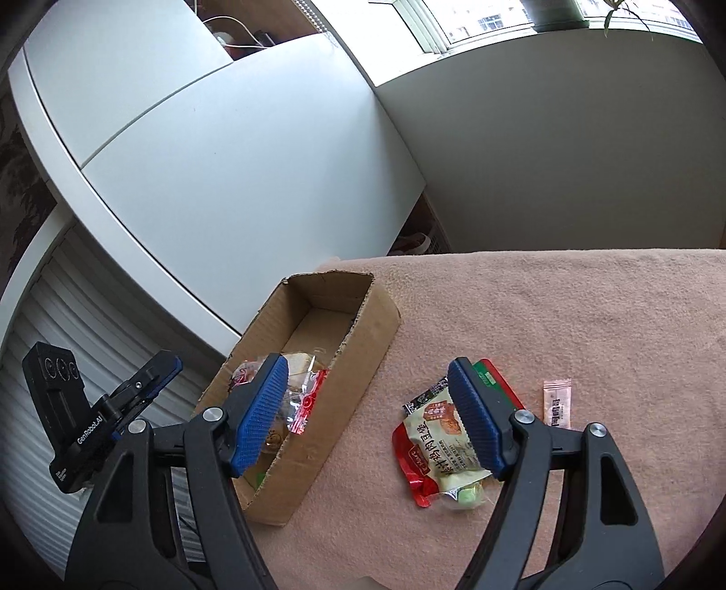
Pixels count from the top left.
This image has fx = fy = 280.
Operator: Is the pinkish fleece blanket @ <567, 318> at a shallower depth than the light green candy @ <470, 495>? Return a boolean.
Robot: False
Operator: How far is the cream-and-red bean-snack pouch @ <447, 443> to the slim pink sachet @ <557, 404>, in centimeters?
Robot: 8.3 centimeters
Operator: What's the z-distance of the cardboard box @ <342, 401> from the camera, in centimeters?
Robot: 22.3 centimeters
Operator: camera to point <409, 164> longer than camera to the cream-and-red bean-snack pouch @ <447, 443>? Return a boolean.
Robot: True
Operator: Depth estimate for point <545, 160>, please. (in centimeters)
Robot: 50.9 centimeters
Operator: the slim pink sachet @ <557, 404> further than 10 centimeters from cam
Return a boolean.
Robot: True
